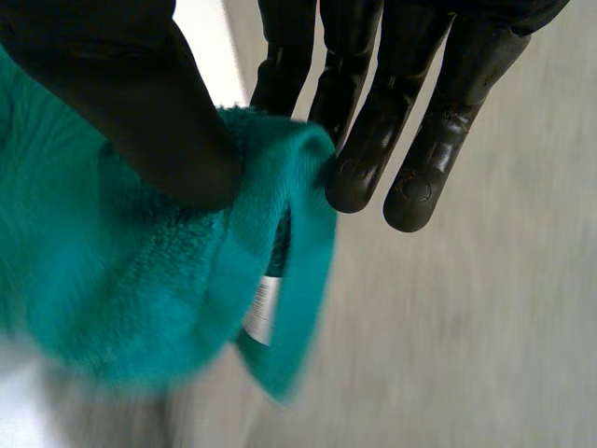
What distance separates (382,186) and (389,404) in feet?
1.30

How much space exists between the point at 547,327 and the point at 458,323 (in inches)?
5.06

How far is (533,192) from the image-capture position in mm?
541

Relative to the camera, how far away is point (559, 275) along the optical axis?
0.55 metres

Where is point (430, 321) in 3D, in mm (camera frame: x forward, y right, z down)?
(616, 227, 169)

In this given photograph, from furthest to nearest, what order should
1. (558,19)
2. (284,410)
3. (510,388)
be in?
(284,410)
(510,388)
(558,19)

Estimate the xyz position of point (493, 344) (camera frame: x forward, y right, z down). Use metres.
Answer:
(0.594, 0.323, 0.202)

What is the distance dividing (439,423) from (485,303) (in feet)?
0.77

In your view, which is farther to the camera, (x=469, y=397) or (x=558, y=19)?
(x=469, y=397)

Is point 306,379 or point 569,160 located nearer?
point 569,160

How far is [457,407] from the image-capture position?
0.63 metres

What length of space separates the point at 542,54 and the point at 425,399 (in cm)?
57.3

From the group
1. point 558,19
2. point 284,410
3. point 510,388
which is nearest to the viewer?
point 558,19

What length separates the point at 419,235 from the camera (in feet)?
1.96

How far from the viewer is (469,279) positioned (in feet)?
1.93

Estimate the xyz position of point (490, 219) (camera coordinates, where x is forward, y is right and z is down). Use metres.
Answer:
(0.563, 0.300, -0.002)

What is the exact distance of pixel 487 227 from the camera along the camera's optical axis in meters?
0.57

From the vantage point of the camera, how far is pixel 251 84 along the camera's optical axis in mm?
630

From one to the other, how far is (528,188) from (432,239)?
6.15 inches

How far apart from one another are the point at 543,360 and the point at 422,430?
23.9cm

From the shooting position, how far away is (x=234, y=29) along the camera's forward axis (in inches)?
24.45

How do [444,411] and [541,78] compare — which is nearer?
[541,78]

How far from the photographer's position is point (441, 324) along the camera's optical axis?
61.1 cm
